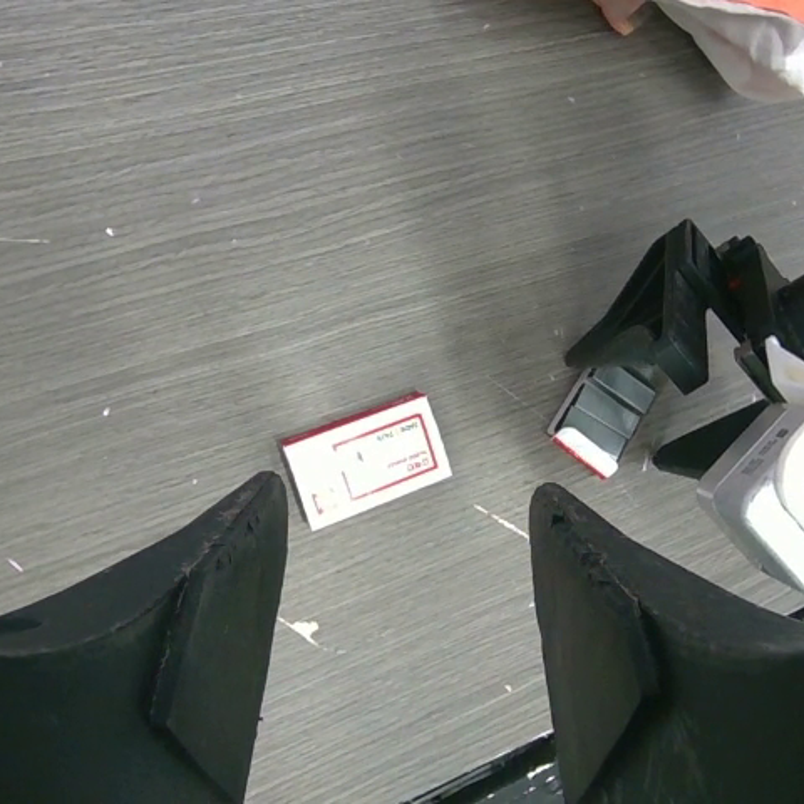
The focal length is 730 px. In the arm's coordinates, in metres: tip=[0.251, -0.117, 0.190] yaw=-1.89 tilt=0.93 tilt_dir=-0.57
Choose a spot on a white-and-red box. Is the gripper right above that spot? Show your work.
White-and-red box: at (369, 459)
Where the gripper would land: (282, 454)
Error right in the picture ~ 0.037 m
Error up in the picture ~ -0.003 m
Picture right, in the arm's axes = (cos(yaw), sin(yaw)) = (cos(-1.89), sin(-1.89)) = (-0.314, -0.949)
Picture up, in the arm's axes = (-sin(yaw), cos(yaw)) = (0.949, -0.314)
Move = error right * picture right + error up * picture up = 0.037 * (-0.314, -0.949) + (-0.003) * (0.949, -0.314) = (-0.014, -0.034) m
Goal = tip + move = (0.251, -0.117) + (-0.014, -0.034) = (0.237, -0.151) m
Length of the move = sqrt((-0.014)**2 + (-0.034)**2) = 0.037 m
Lined up (within 0.02 m)? 0.037 >= 0.02, so no
